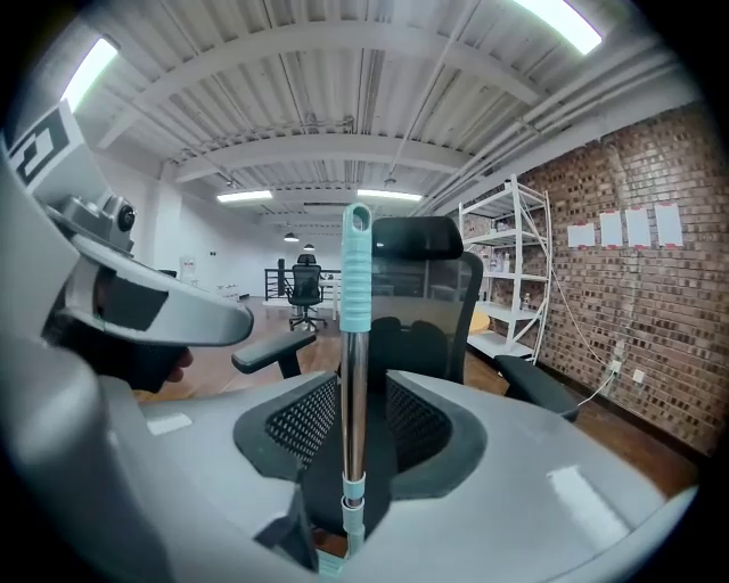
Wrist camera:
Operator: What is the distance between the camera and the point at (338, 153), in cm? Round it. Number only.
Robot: 207
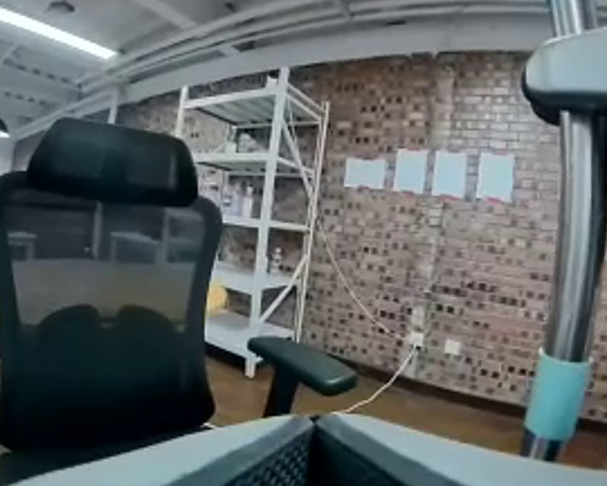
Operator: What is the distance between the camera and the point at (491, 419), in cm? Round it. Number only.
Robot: 181
